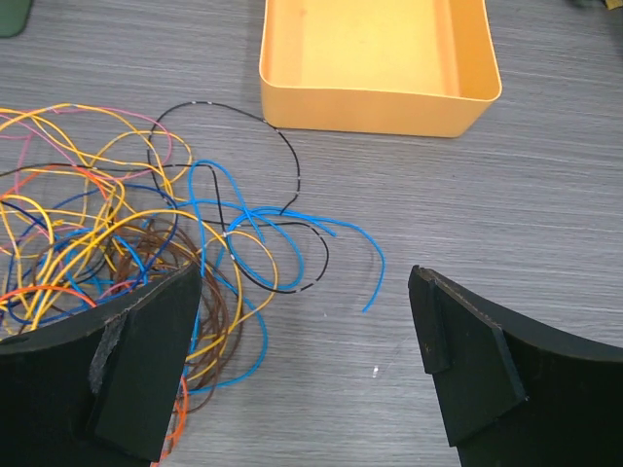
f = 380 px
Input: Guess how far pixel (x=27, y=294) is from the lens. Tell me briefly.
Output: I'd estimate 24.9 cm.
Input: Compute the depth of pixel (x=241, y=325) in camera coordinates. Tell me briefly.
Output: It's roughly 27.5 cm from the lens.
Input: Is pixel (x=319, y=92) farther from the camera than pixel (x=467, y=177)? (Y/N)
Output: N
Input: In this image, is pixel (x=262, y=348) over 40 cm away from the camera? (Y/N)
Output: N
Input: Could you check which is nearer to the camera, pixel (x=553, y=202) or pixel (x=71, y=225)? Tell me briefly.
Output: Pretty sure it's pixel (x=71, y=225).
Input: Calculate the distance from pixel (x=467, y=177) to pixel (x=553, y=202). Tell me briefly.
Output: ~7.9 cm
